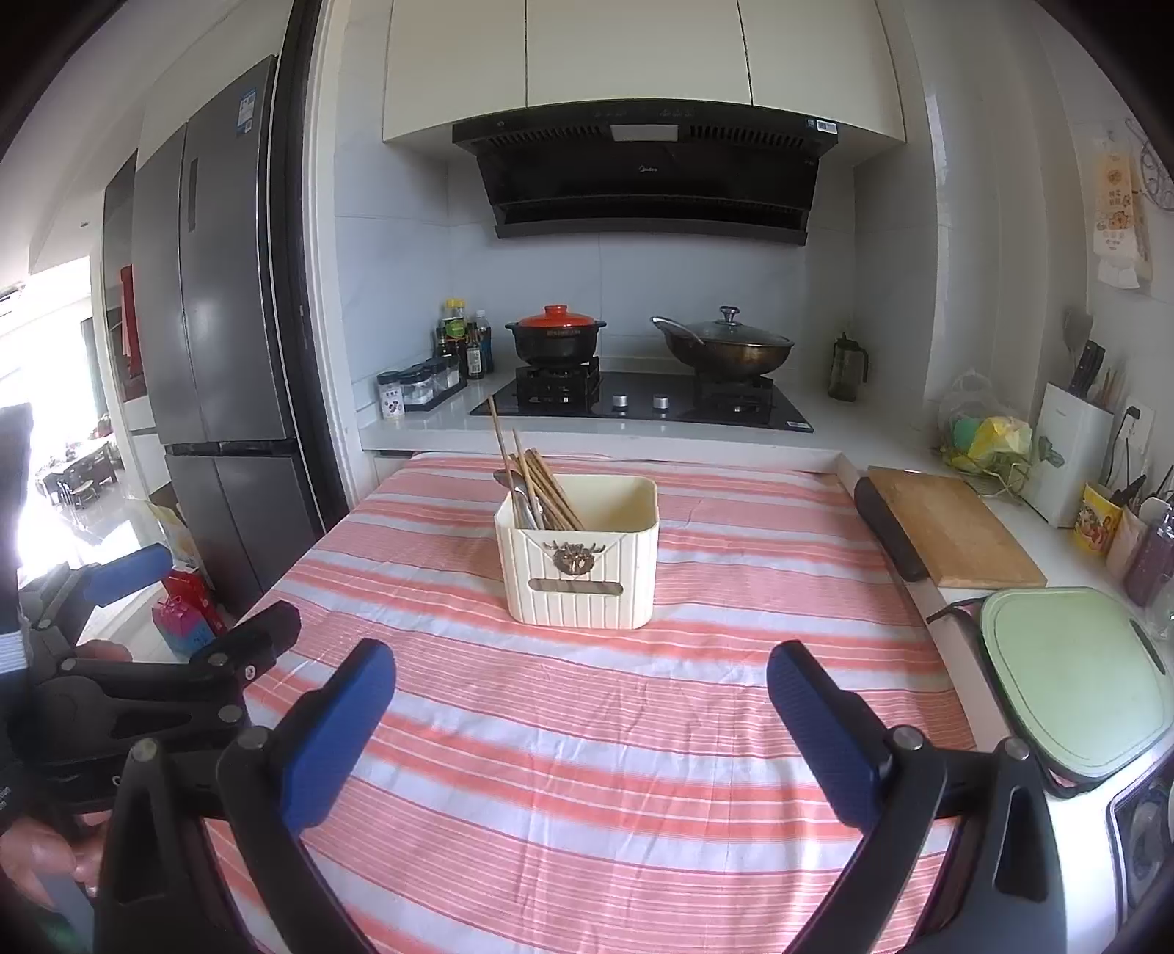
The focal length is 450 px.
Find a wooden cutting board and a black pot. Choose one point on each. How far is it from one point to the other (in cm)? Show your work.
Wooden cutting board: pixel (960, 541), depth ≈ 44.3 cm
Black pot: pixel (540, 346), depth ≈ 102.6 cm
Gap in the image plane ≈ 74.1 cm
Depth gap = 102.6 − 44.3 = 58.3 cm
Total distance = √(gap in the image plane² + depth gap²) = √(74.1² + 58.3²) = 94.3 cm
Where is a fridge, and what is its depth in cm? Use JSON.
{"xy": [221, 385], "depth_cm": 90.0}
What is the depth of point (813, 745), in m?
0.089
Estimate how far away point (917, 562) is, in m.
0.447
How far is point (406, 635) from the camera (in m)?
0.467
